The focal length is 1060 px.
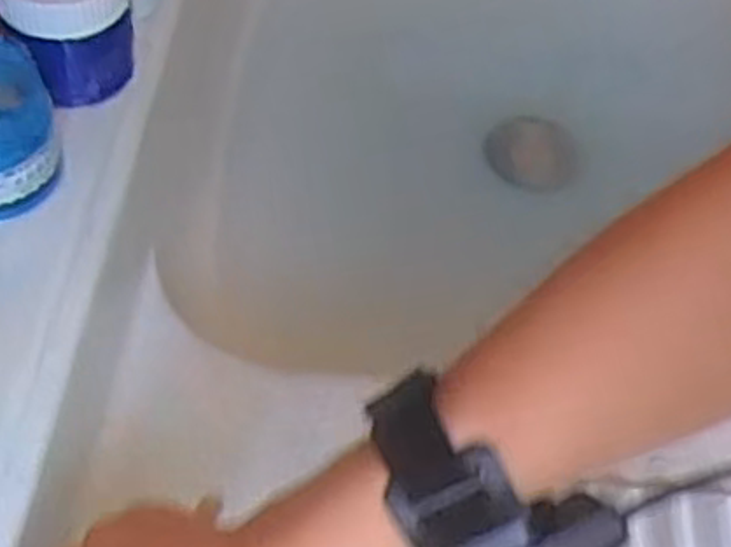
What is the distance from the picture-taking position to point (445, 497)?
1.006 feet

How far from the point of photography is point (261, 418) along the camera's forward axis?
18.92 inches

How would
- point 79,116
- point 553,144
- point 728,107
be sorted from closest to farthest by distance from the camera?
point 79,116
point 553,144
point 728,107

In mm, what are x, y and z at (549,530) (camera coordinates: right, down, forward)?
(59, 82, 339)

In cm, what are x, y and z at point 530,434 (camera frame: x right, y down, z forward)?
(4.8, 4.6, 30.7)

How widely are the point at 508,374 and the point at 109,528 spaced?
0.490 ft

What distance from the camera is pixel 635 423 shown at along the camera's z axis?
307 mm

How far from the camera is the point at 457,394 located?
0.31 meters

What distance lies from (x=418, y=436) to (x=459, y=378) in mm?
21

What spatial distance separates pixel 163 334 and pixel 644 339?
277mm

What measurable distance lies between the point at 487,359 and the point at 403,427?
0.104ft

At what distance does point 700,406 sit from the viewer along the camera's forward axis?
1.002 feet

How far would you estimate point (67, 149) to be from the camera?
45.8cm

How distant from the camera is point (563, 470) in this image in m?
0.31

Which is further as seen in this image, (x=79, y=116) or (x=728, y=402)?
(x=79, y=116)

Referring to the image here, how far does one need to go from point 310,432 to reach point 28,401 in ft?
0.44

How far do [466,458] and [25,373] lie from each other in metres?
0.18

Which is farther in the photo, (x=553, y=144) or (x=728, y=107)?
(x=728, y=107)

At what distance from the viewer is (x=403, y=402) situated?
1.026ft

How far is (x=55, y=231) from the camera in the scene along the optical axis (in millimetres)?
446

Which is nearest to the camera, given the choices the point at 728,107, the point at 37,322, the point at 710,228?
the point at 710,228

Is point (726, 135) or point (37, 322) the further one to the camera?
point (726, 135)

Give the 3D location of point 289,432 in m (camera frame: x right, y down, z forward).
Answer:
(-0.034, 0.072, 0.476)
